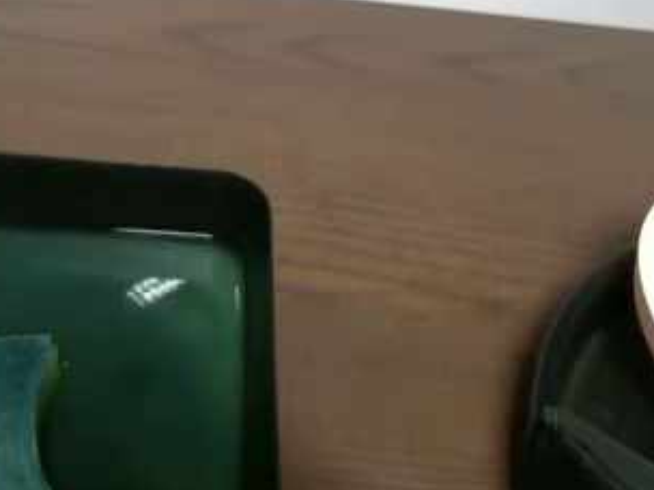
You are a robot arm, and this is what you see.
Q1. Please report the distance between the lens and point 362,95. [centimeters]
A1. about 46.1 centimeters

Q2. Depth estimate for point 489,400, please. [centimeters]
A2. about 29.0 centimeters

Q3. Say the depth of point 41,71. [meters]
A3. about 0.419 meters

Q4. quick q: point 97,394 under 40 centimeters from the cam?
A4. yes

